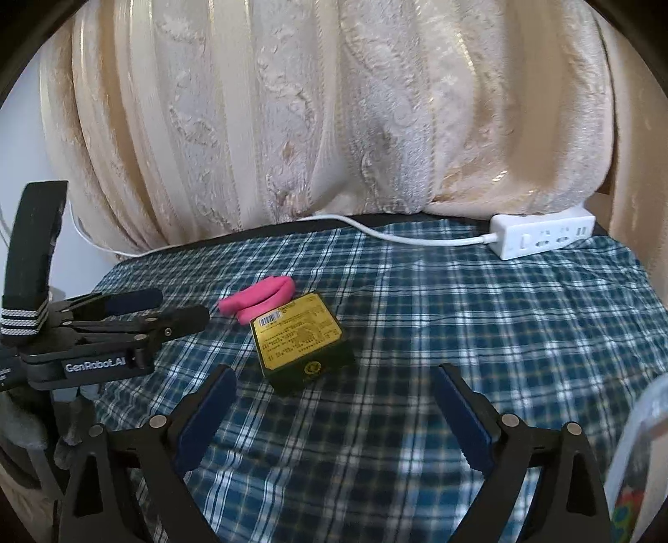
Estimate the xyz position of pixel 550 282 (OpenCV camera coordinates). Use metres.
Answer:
(0.221, -0.012, 0.198)

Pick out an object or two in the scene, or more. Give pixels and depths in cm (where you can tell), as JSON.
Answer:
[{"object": "white power strip", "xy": [543, 235], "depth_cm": 21.9}, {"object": "clear bowl", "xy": [639, 455]}, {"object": "yellow-topped box", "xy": [298, 338], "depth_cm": 18.0}]

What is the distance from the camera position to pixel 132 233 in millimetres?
475

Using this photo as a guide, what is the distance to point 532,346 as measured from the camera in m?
0.156

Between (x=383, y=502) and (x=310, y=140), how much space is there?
382mm

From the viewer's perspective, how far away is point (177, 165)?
34.6 cm

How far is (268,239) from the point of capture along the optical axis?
39.4 cm

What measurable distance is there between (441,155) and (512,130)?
4.81 inches

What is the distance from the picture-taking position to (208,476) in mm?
129

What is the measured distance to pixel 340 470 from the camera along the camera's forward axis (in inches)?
5.04

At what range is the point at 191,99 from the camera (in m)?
0.258

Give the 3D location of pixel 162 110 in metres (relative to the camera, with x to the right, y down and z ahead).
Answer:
(-0.275, -0.290, 0.258)

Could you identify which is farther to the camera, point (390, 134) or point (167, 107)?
point (167, 107)

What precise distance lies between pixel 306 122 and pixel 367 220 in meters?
0.165

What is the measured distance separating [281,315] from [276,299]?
0.052 metres

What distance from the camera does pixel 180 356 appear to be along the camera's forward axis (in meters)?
0.231

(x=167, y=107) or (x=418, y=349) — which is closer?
(x=418, y=349)

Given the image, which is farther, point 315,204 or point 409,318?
point 315,204
